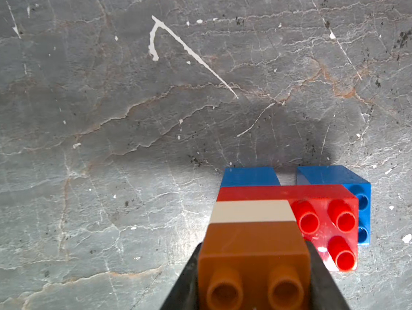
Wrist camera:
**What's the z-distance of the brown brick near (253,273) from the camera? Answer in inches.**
2.8 in

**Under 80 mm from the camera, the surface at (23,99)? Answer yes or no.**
no

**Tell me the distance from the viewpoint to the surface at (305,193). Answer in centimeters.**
11.0 cm

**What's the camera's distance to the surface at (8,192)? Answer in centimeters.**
17.3 cm

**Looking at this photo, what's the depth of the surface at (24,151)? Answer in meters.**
0.168 m

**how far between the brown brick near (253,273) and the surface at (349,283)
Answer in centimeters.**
14.7 cm

